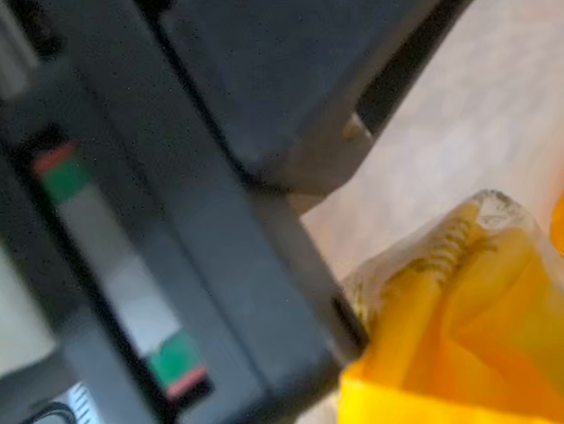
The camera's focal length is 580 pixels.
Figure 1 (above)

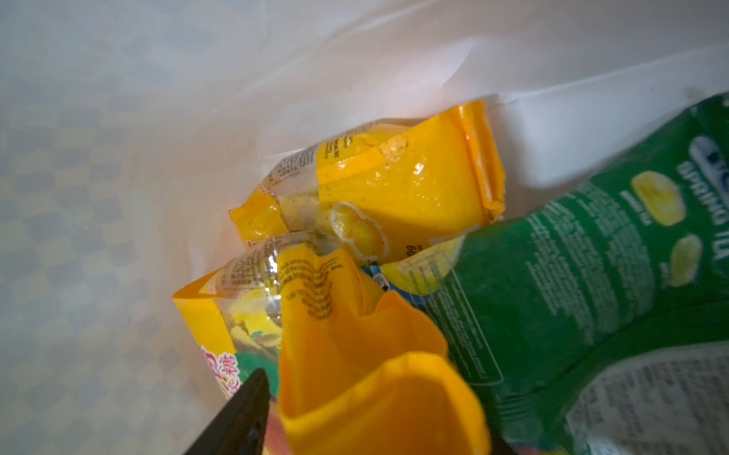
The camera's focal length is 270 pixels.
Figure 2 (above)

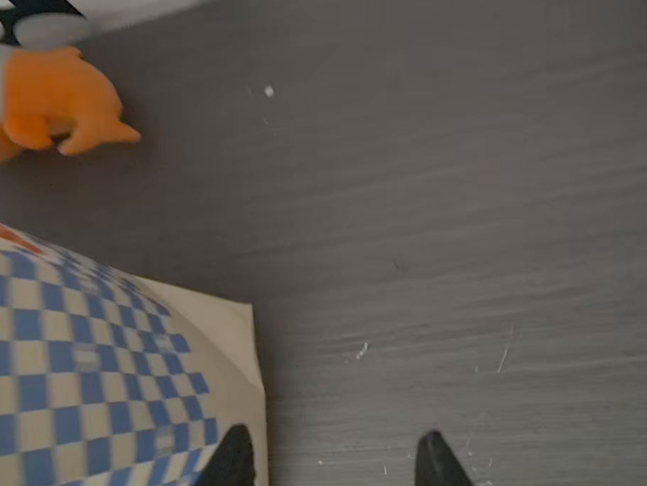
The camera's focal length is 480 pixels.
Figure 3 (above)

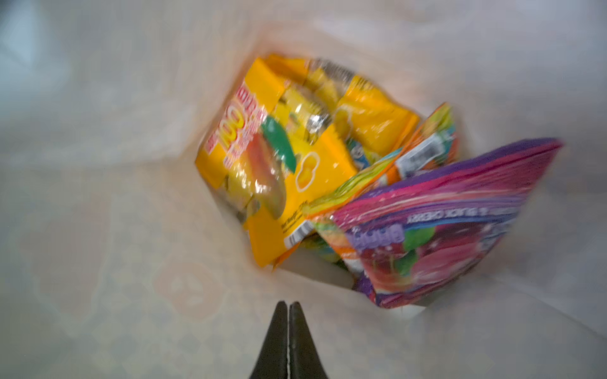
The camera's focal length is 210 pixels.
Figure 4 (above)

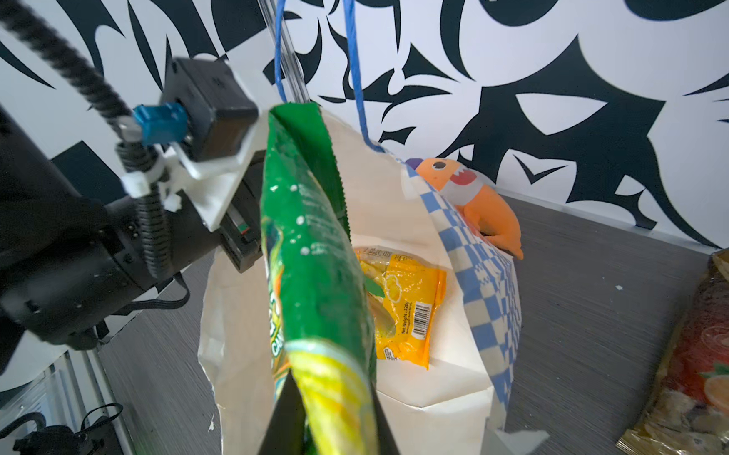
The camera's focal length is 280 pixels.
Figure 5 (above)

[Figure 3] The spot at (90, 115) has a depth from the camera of 39.6 cm.
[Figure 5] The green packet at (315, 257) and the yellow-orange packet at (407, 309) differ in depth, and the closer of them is the green packet.
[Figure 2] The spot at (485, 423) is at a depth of 7.2 cm.
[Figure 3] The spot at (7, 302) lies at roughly 16.9 cm from the camera.
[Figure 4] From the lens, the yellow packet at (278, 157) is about 19.9 cm away.
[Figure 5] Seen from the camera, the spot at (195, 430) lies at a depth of 40.5 cm.
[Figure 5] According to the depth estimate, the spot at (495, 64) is 45.4 cm from the camera.
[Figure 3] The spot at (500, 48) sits 33.2 cm from the camera.
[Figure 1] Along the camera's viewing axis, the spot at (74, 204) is 7.7 cm out.
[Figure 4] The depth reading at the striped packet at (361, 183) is 15.0 cm.
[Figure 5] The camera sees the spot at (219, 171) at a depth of 13.6 cm.
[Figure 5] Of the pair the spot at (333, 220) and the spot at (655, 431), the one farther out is the spot at (655, 431).
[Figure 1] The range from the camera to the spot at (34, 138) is 7.7 cm.
